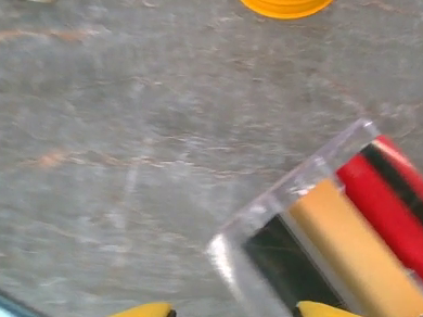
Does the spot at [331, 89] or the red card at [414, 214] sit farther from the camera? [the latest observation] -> The spot at [331, 89] is the more distant one.
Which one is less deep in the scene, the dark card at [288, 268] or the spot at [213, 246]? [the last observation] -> The nearer one is the dark card at [288, 268].
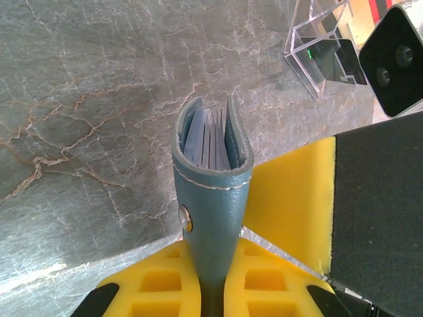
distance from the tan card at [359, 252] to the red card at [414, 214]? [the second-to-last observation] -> That's roughly 3.5 cm.
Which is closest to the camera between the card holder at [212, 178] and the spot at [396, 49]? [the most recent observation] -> The card holder at [212, 178] is closest.
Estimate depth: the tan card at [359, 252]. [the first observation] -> Somewhere near 21.9 cm.
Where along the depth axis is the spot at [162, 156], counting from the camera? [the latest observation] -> I'd say 16.6 cm.
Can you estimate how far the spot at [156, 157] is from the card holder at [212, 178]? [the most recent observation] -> Just about 11.5 cm.
